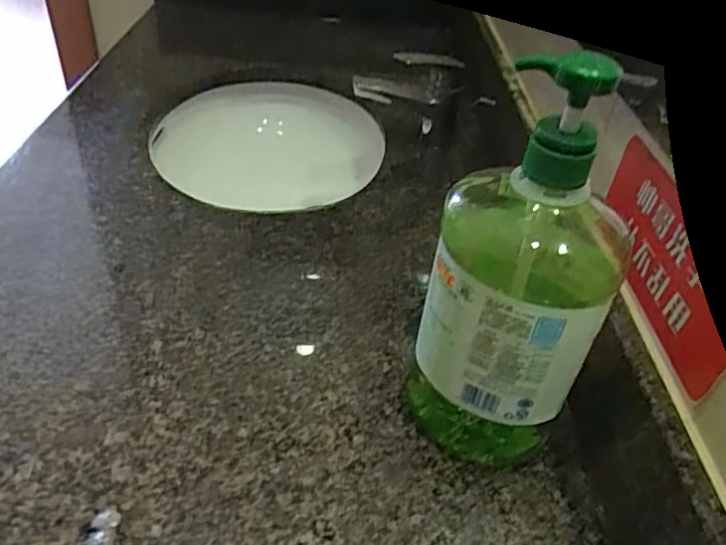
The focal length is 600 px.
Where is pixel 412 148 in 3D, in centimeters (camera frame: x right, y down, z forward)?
(6.8, -17.2, 82.9)

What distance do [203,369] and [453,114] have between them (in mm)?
504

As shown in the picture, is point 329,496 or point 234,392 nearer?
point 329,496

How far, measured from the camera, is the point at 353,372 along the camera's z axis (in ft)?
1.619

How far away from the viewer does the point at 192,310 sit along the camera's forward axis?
0.534m

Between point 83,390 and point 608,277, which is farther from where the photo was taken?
point 83,390

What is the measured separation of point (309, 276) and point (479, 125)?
38.1 centimetres

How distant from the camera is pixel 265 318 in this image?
53.5cm

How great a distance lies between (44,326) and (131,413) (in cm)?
12.4

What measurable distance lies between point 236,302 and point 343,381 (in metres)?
0.132

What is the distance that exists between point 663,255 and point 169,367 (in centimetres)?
37.4

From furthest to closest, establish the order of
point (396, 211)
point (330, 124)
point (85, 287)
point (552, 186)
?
point (330, 124), point (396, 211), point (85, 287), point (552, 186)

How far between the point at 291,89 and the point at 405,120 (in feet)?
0.903

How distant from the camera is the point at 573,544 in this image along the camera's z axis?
0.395 meters

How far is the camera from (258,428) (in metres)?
0.443

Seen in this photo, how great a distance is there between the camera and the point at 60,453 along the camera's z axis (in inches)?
16.14

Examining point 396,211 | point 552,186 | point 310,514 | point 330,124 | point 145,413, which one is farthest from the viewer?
point 330,124

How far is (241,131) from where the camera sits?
3.042 ft

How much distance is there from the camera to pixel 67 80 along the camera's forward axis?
1246 mm

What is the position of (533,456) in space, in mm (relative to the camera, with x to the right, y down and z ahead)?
(126, 136, 441)

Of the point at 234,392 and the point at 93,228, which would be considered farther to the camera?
the point at 93,228

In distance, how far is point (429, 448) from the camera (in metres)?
0.442

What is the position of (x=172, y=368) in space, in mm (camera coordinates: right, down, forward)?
(-152, 77, 478)
